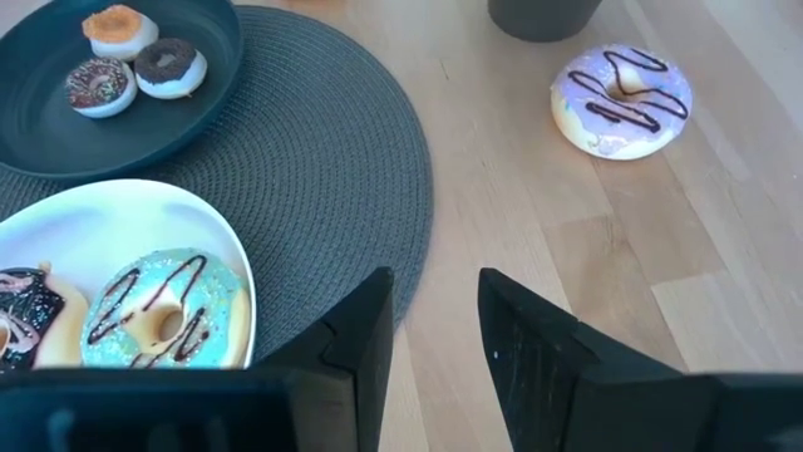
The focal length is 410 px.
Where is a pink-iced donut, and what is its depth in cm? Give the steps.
Position in the image: (621, 101)
Edges: (559, 73), (680, 134)
Span in pixels = √((680 − 559)² + (134 − 73)²) = 136 px
Physical span ≈ 8.2 cm
Depth = focal length × physical span / span in pixels = 410 × 8.2 / 136 = 24.7 cm
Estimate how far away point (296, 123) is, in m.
0.29
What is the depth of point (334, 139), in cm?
28.7
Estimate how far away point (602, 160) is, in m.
0.27
